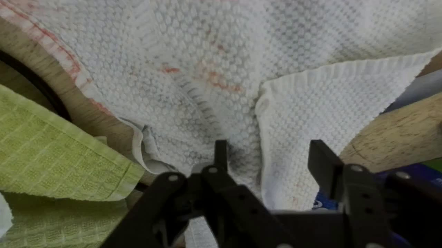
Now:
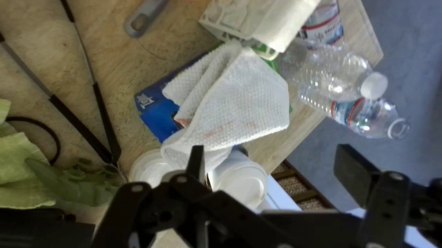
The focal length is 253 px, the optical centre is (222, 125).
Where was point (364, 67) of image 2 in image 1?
out of view
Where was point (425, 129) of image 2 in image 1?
out of view
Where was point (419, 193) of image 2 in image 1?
on the gripper
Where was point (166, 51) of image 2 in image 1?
[376, 147]
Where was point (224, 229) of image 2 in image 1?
on the gripper
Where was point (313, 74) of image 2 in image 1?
out of view
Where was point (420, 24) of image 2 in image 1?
out of view
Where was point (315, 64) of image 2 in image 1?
out of view
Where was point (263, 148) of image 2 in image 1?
out of view
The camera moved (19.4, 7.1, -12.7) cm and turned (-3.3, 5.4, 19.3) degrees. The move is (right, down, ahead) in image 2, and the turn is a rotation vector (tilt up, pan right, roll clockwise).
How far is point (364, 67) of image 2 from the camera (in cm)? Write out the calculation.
In image 1: out of view, so can't triangulate
Estimated depth ≈ 30.0 cm
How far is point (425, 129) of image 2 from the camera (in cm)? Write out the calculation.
In image 1: out of view, so can't triangulate
Estimated depth ≈ 244.0 cm
